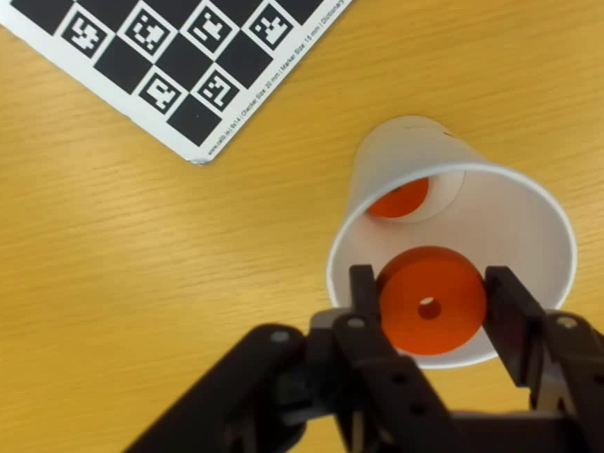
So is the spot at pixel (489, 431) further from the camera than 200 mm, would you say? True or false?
False

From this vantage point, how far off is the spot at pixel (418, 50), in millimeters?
~247 mm

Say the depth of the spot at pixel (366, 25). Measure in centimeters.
~24.3 cm

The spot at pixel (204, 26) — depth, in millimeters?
~239 mm

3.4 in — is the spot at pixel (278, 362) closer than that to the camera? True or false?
False

